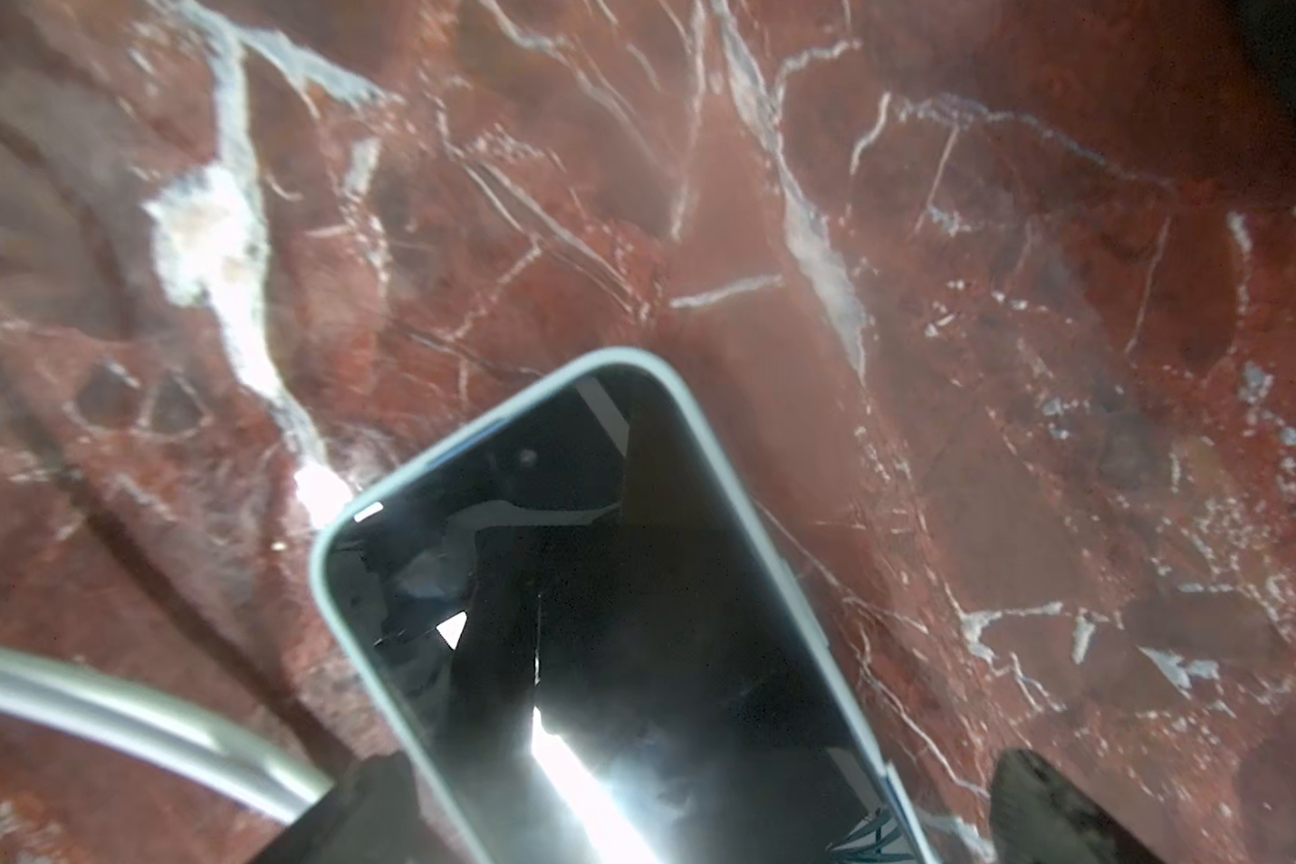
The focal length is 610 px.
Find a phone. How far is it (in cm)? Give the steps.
Location: (575, 625)
Endpoints: (469, 846), (826, 645)
Apparent span = √((826 − 469)² + (846 − 645)²) = 410 px
Real span ≈ 8.1 cm
Depth = focal length × real span ÷ apparent span = 610 × 8.1 ÷ 410 = 12.1 cm
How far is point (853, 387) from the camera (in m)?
0.12
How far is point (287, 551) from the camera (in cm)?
11.7
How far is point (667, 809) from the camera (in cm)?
12.3
